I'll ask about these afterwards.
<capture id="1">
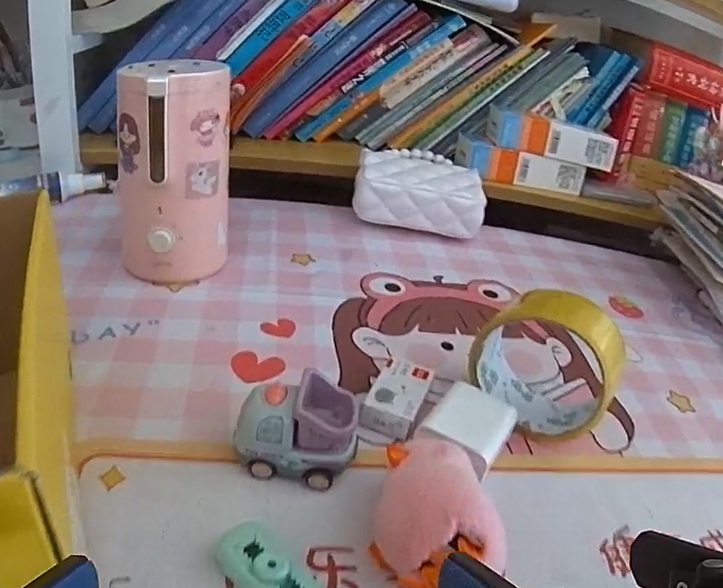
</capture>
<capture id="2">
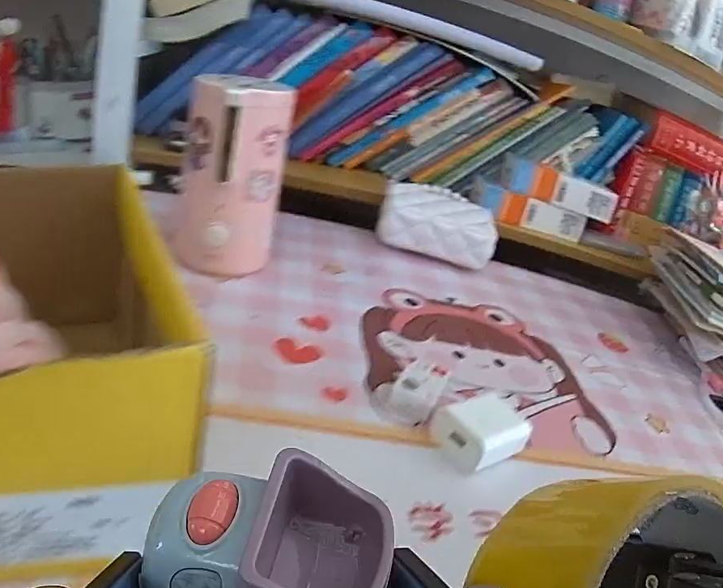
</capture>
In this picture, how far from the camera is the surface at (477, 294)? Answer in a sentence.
Its depth is about 62.0 centimetres.
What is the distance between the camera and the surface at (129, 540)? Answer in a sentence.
It's 22.6 centimetres away.
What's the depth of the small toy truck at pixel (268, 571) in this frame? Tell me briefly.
About 10.8 centimetres.
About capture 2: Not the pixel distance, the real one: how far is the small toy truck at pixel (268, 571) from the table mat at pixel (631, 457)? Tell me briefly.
~40.0 centimetres
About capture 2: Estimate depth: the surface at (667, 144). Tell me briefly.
78.2 centimetres or so.
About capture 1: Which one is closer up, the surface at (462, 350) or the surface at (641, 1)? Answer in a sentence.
That's the surface at (462, 350).
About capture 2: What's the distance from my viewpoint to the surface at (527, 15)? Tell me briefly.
Maybe 71.3 centimetres.
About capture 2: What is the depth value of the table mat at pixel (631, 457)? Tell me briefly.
Depth: 42.8 centimetres.
